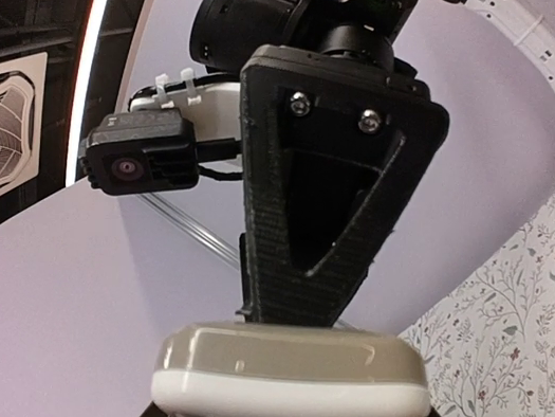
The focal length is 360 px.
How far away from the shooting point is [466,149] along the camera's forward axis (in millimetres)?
622

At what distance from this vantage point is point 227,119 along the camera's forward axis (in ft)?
0.513

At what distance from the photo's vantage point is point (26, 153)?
1954 millimetres

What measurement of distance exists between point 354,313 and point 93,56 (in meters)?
2.077

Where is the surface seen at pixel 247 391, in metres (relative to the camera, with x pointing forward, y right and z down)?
(0.051, -0.005, 0.028)

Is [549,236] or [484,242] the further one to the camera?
[484,242]

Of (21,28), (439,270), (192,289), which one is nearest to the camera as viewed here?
(439,270)

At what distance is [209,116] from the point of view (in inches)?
6.13

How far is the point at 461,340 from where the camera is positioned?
0.551 meters

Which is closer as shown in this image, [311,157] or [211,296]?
[311,157]

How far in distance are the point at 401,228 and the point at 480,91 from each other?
336mm

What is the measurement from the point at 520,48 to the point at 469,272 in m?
0.540

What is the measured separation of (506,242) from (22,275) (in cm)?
100.0

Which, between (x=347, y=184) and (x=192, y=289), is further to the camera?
(x=192, y=289)

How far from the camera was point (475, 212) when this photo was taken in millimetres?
666

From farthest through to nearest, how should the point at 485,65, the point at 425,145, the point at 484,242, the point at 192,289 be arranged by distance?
the point at 192,289, the point at 484,242, the point at 485,65, the point at 425,145

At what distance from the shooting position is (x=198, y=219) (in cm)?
97.8

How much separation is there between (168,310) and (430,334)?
0.573m

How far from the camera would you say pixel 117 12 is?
82.92 inches

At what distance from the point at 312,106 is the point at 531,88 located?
634 mm

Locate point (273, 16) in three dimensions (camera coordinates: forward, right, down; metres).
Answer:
(0.182, -0.003, -0.107)

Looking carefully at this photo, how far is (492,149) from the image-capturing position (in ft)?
1.961

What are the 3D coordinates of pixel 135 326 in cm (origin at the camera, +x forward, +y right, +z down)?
(70.8, -30.4, 25.4)
